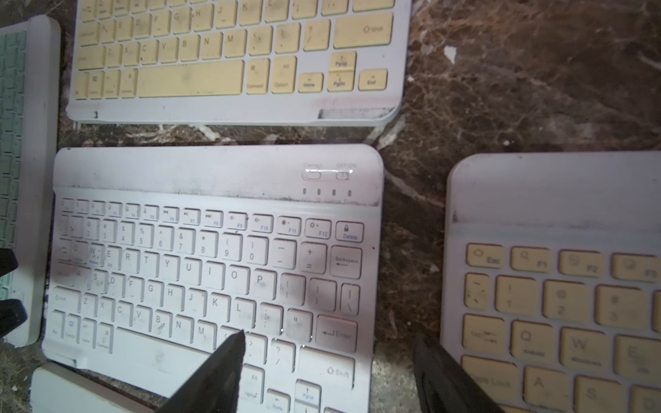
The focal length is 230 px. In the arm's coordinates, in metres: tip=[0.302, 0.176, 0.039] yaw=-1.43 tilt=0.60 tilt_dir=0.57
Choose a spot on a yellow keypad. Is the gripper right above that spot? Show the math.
Yellow keypad: at (483, 329)
Spot straight below the gripper: (342, 320)
Error right in the image ≈ 0.063 m
Error up in the image ≈ 0.003 m
Image right, in the arm's axes = (cos(yaw), sin(yaw)) = (cos(-1.43), sin(-1.43)) = (0.140, -0.990)
Image up, in the arm's axes = (-sin(yaw), cos(yaw)) = (0.990, 0.140)
Move = error right × image right + error up × image up = 0.063 × (0.140, -0.990) + 0.003 × (0.990, 0.140) = (0.012, -0.062) m
Goal = tip + move = (0.302, 0.176) + (0.012, -0.062) = (0.314, 0.114) m
Distance to move = √(0.012² + (-0.062)²) = 0.063 m
Lined up (within 0.02 m)? 0.063 ≥ 0.02, so no
